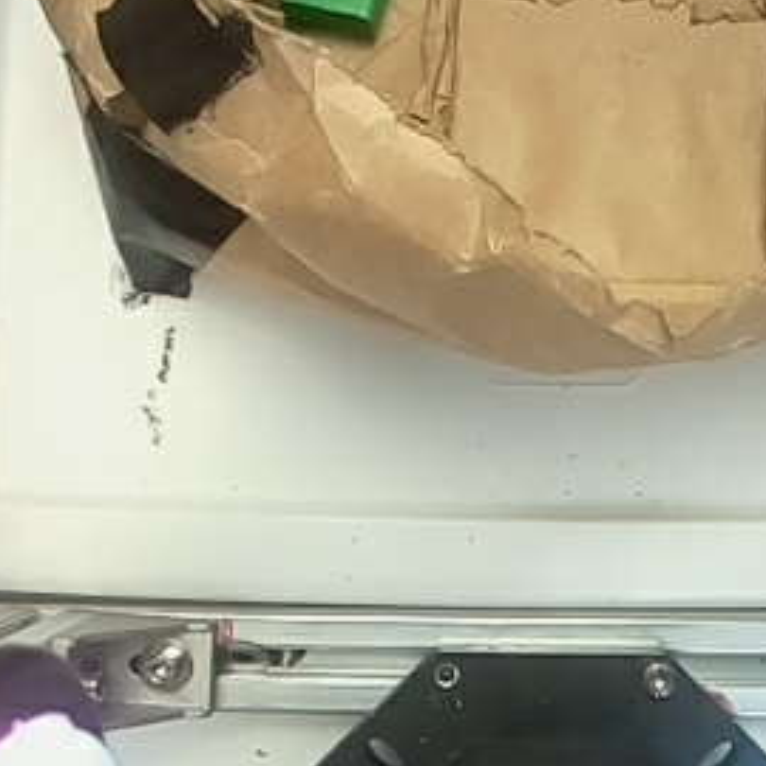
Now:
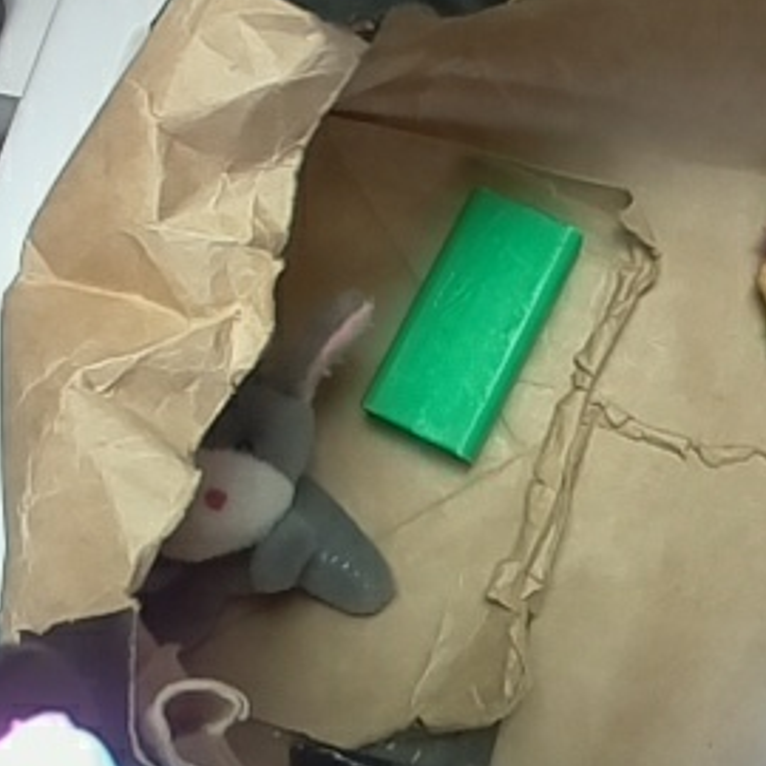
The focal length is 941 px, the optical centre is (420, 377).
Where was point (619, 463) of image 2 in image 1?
[487, 16]
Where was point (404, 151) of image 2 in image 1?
out of view
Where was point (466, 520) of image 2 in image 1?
[380, 78]
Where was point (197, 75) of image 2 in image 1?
out of view
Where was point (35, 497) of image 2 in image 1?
out of view
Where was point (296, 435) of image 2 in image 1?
hidden
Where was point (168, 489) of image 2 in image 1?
out of view
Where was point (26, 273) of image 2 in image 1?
out of view
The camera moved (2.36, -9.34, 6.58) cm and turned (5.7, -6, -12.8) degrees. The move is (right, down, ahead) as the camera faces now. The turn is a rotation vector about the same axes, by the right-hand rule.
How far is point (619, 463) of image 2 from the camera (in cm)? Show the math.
Same point in image 1: (487, 16)
Lens distortion: small
Corrected for the turn = (487, 16) rotated by (-5.7, 6, 12.8) degrees = (650, 148)
Parallax in y = 148 − 463 = -315 px
Pixels from centre = 148 − 377 = -229 px
Depth = (focal length × move down − pixels from centre × move ahead) / parallax = (941 × (-9.34) − (-229) × 6.58) / (-315) = (-8788.94 − (-1506.82)) / (-315) = -7282.12 / (-315) = 23.1 cm
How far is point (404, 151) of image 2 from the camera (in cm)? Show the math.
Same point in image 1: out of view, so can't triangulate
Depth by eye ≈ 24.5 cm
